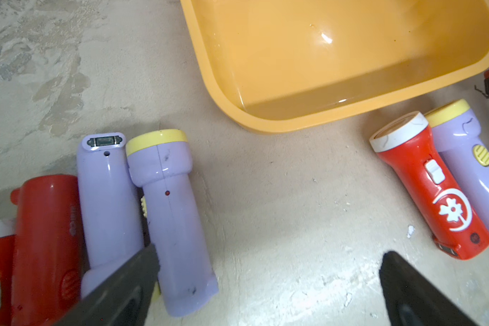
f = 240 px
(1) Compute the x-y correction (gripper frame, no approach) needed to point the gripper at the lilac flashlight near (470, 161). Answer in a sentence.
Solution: In the tool frame, pointing the fingers straight at the lilac flashlight near (470, 161) calls for a shift of 0.169 m right and 0.026 m down.
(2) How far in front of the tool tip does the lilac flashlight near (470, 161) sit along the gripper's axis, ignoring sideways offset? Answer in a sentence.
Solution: To be level with the lilac flashlight near (470, 161), the gripper must still advance 0.107 m.
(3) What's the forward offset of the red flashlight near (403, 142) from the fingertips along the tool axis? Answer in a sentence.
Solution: The forward offset of the red flashlight near (403, 142) from the gripper's fingertips along the gripper's pointing direction is 0.106 m.
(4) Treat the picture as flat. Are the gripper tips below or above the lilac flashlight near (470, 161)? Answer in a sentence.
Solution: In the picture, the gripper tips are below the lilac flashlight near (470, 161).
